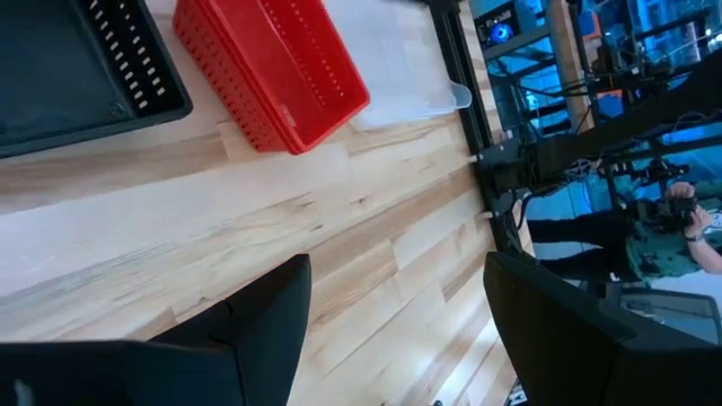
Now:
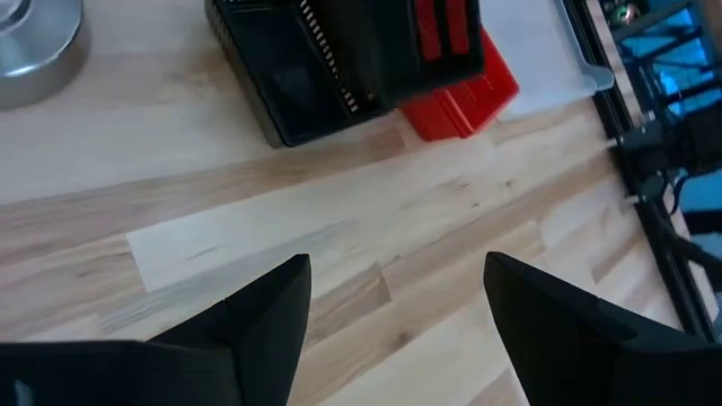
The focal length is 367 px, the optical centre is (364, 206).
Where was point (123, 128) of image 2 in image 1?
out of view
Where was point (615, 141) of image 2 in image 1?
[475, 157]
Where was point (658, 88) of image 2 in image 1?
[523, 104]
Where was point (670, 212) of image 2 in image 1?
[517, 226]
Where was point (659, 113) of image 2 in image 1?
[523, 127]
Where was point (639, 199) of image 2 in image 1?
[492, 214]
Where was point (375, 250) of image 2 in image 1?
[169, 293]
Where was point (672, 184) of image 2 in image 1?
[521, 199]
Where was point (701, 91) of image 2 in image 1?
[553, 111]
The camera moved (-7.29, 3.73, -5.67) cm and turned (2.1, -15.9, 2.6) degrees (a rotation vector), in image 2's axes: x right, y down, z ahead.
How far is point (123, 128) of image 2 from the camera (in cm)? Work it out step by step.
Match in image 1: out of view, so can't triangulate
Depth ≈ 26.1 cm
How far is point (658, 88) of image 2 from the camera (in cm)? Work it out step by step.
Match in image 1: (523, 104)
Lens distortion: small
Corrected for the turn = (523, 104) rotated by (-2.1, 15.9, -2.6) degrees = (656, 90)
Parallax in x = 656 - 658 = -2 px, too small to triangulate
Depth ≈ 257.3 cm
